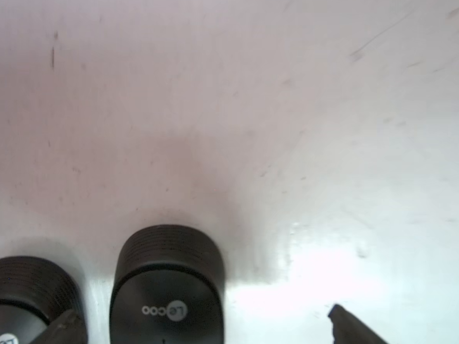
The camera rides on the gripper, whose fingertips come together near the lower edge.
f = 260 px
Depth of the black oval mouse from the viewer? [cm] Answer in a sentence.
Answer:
From the lens, the black oval mouse is about 12.3 centimeters away.
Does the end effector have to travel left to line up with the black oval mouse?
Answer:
Yes
